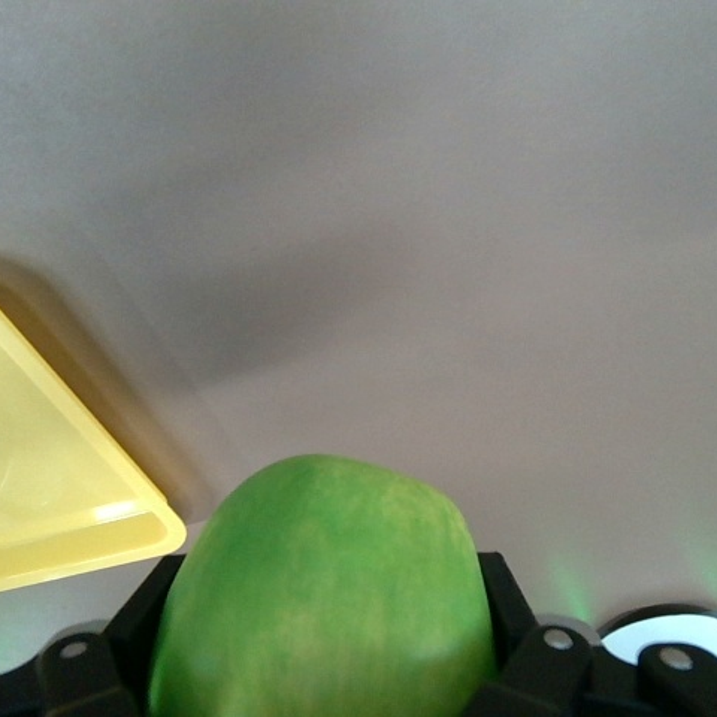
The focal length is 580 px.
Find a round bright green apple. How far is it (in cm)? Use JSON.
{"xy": [326, 598], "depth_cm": 10.3}
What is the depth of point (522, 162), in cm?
30.1
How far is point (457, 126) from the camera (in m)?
0.290
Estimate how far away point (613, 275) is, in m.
0.343
